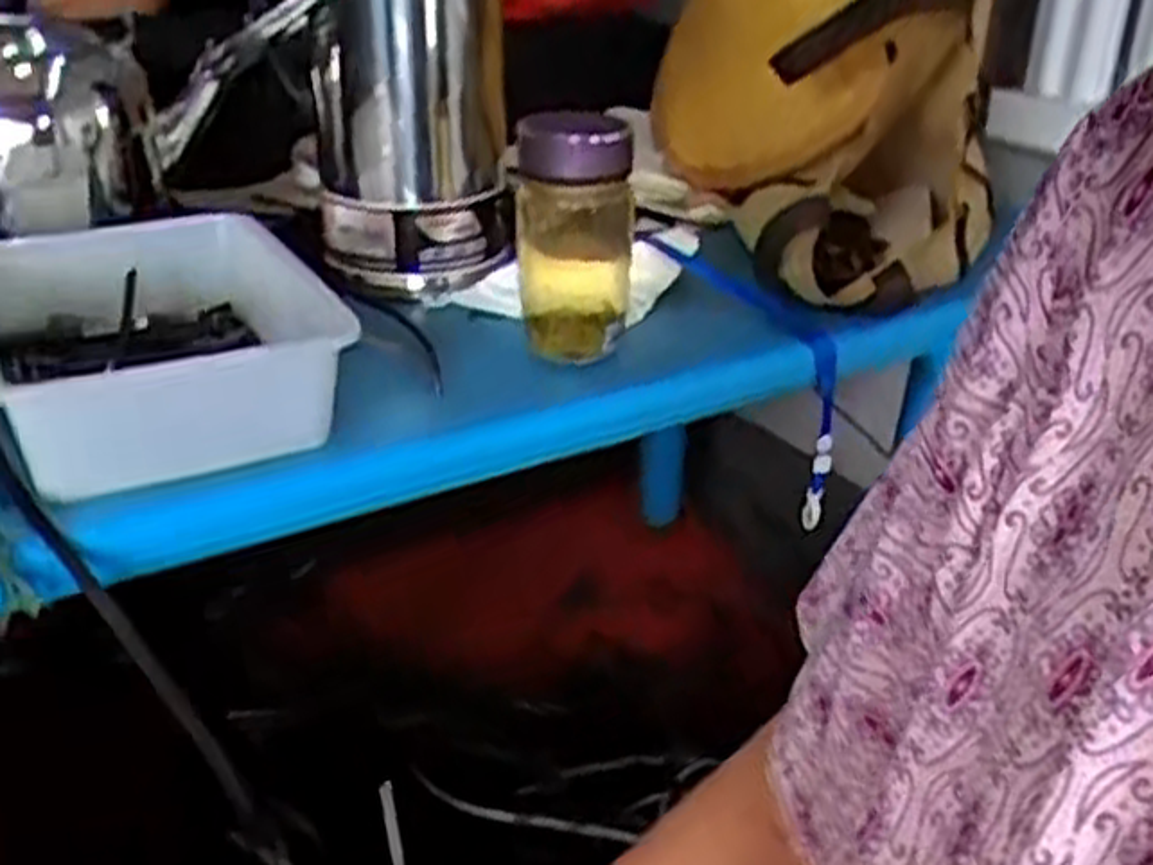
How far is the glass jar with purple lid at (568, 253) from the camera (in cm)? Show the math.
Edges: (574, 110), (574, 363)
Actual span ≈ 16.7 cm
Apparent span = 363 - 110 = 253 px
Focal length ≈ 1240 px
Distance = focal length × actual span / apparent span = 1240 × 16.7 / 253 = 81.8 cm
